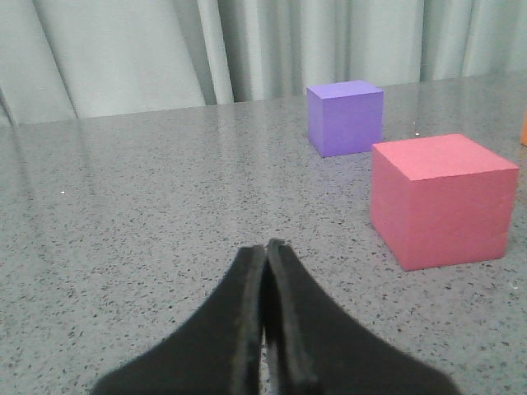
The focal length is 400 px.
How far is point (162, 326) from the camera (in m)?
0.21
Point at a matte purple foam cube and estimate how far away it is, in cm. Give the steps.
Position in the image: (344, 123)
Endpoints: (308, 122), (382, 113)
Size in the image = sqrt((382 - 308)**2 + (122 - 113)**2) = 75 px
Actual size ~ 8.0 cm
Distance from the camera = focal length * actual size / size in the image = 400 * 8.0 / 75 = 42.7 cm
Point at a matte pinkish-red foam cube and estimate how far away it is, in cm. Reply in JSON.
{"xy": [443, 191], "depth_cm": 21.6}
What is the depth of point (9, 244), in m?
0.30
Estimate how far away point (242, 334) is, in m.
0.07
